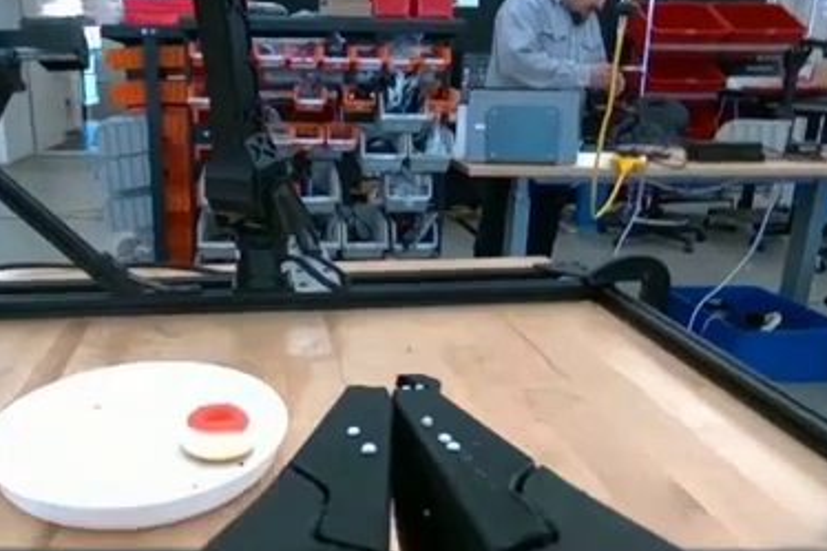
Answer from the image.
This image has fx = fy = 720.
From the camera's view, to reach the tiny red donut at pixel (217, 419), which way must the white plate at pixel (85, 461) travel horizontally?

right

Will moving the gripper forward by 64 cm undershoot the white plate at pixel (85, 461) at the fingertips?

no

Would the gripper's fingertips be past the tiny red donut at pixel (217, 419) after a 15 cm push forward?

no

